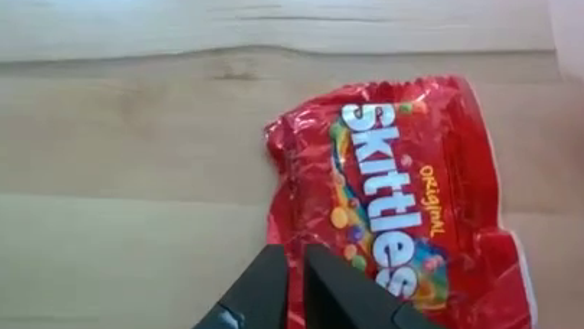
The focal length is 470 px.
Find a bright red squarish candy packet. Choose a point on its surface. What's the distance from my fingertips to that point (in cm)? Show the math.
Where the fingertips would meet: at (304, 269), depth ≈ 10.9 cm
Bright red squarish candy packet: at (381, 147), depth ≈ 13.5 cm
Ahead = object depth − fingertip depth = 13.5 − 10.9 = 2.6 cm
Right of the fingertips ≈ 2.5 cm
Down from the fingertips ≈ -3.0 cm
Straight-line distance = √(ahead² + right² + down²) = √(2.6² + 2.5² + (-3.0)²) = 4.7 cm
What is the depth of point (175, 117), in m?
0.16
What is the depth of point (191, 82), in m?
0.16
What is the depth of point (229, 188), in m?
0.15
